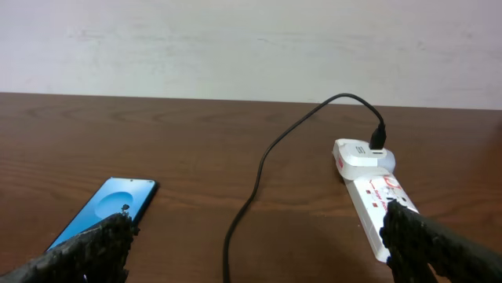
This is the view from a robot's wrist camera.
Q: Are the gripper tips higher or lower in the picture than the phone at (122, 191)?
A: In the picture, the gripper tips appear lower than the phone at (122, 191).
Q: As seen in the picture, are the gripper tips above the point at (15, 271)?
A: Yes.
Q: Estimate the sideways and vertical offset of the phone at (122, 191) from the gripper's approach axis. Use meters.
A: Move 0.166 meters to the left and 0.127 meters down.
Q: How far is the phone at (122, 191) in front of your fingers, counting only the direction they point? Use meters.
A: Close to 0.201 meters.
